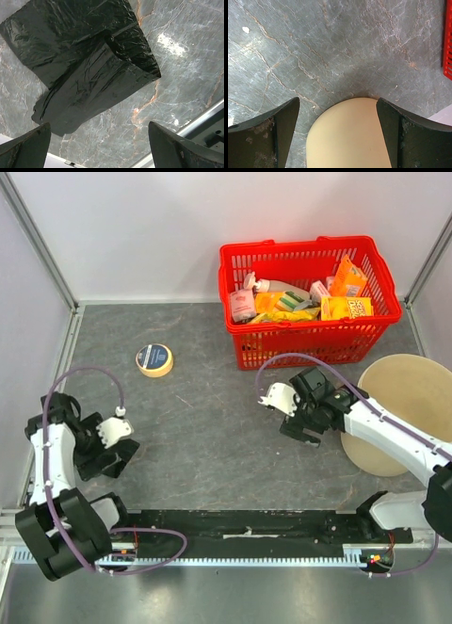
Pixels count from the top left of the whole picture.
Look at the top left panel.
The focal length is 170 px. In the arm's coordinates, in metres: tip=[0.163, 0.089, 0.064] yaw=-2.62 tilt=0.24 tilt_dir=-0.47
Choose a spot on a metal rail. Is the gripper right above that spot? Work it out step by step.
Metal rail: at (202, 125)
Going straight down, the gripper lands at: (103, 104)
Gap right in the image: about 0.118 m
Gap up in the image: about -0.039 m
Image right, in the arm's axes = (cos(yaw), sin(yaw)) = (cos(-2.62), sin(-2.62)) = (-0.867, -0.498)
Image up, in the arm's axes = (-sin(yaw), cos(yaw)) = (0.498, -0.867)
Move = gap right * image right + gap up * image up = 0.118 * (-0.867, -0.498) + (-0.039) * (0.498, -0.867) = (-0.122, -0.025) m
Goal = tip + move = (0.163, 0.089) + (-0.122, -0.025) = (0.041, 0.064) m
Length of the move = sqrt((-0.122)^2 + (-0.025)^2) = 0.125 m
Lined up (within 0.02 m)? 0.125 >= 0.02, so no
